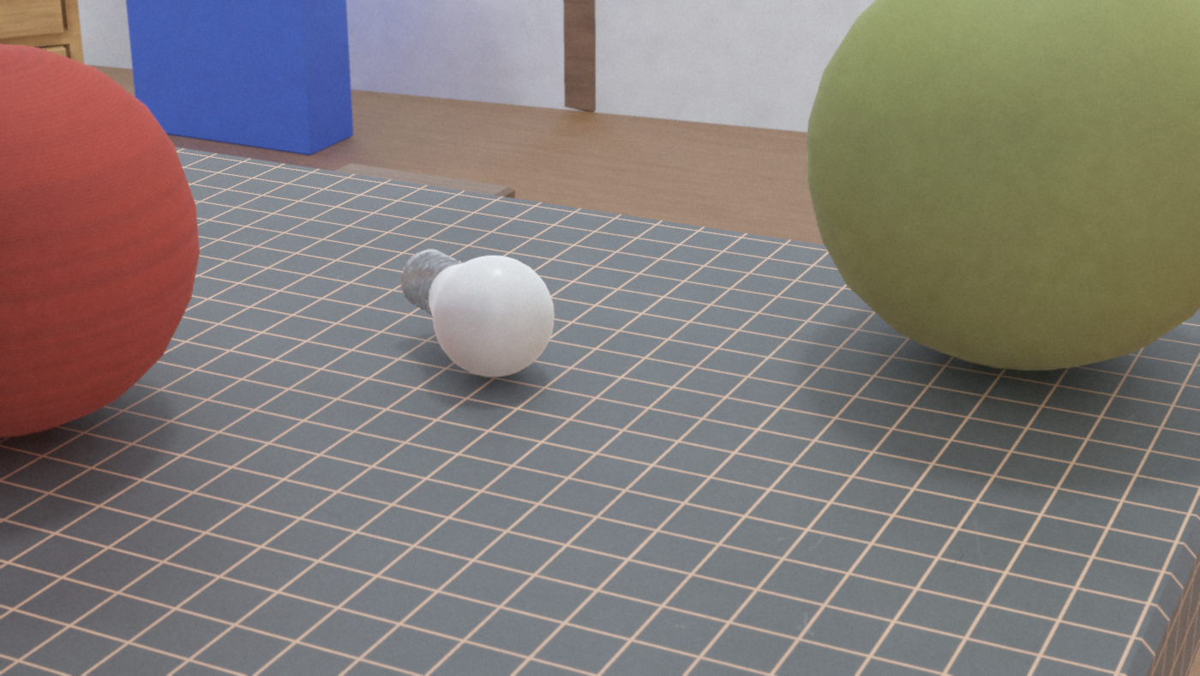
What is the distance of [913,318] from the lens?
34.2 centimetres

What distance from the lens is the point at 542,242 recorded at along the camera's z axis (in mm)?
429

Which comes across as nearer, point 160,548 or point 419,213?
point 160,548

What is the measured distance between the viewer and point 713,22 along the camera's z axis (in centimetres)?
304.5

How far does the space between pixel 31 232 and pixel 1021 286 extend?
0.163 meters

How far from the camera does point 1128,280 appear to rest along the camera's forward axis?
32.4 cm

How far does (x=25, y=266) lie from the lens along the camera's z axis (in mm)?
299

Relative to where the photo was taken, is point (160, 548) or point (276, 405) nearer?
point (160, 548)

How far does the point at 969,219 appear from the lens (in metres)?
0.322

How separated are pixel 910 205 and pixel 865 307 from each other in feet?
0.215

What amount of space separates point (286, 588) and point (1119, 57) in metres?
0.161

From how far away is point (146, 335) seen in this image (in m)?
0.320

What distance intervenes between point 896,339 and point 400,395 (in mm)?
98

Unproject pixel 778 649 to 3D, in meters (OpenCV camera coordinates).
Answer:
(0.025, 0.044, 0.267)

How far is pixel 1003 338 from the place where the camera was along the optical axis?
335 millimetres

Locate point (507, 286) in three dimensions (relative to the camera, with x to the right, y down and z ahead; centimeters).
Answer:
(-1.7, -0.9, 34.6)

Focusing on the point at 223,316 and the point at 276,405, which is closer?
the point at 276,405

